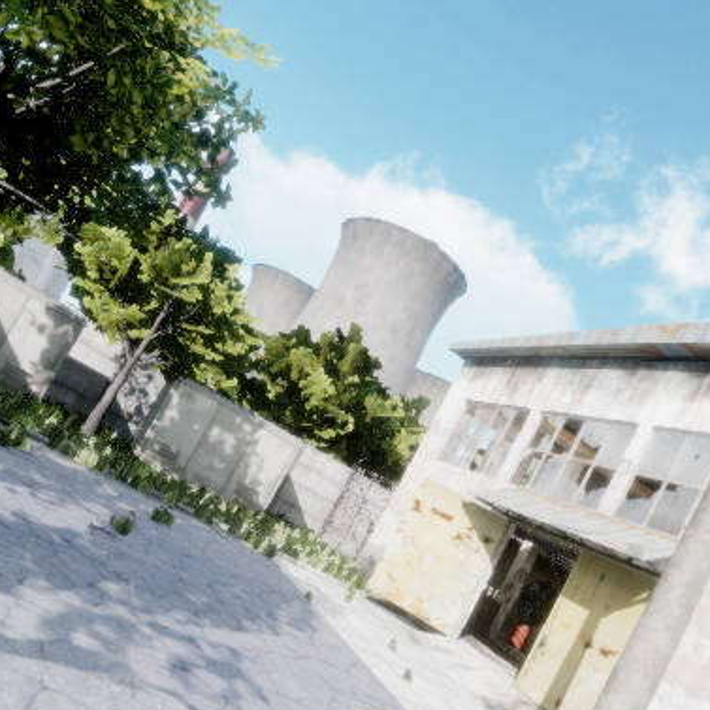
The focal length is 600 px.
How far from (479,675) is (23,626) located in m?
12.8

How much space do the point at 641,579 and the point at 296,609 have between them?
7.98 m

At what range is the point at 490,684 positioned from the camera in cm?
1454

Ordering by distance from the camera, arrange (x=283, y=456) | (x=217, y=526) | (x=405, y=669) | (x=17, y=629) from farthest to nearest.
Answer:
(x=283, y=456) → (x=217, y=526) → (x=405, y=669) → (x=17, y=629)

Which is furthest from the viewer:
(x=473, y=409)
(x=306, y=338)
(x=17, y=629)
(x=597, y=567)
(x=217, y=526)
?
(x=306, y=338)

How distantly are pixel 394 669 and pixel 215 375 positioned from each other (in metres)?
13.3

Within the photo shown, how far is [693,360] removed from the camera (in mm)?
16823

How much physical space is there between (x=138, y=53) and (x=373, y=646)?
38.5 ft

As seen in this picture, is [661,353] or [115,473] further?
[661,353]

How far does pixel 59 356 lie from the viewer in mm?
19370

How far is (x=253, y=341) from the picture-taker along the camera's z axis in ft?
68.3

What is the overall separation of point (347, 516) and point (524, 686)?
41.1 ft

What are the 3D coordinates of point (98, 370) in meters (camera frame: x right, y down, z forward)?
(-10.36, 0.66, 23.34)

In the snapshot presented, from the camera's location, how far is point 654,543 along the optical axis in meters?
13.6

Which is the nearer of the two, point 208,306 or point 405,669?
point 405,669

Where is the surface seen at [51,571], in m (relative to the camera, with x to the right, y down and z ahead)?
(-3.85, 2.75, 7.02)

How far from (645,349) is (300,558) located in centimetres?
1203

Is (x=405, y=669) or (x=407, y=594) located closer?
(x=405, y=669)

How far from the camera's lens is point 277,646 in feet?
29.8

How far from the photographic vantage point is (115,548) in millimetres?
9375

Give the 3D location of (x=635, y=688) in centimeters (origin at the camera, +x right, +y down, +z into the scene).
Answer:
(297, 358, 642)

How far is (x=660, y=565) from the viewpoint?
45.8 ft

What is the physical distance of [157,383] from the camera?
79.8 ft
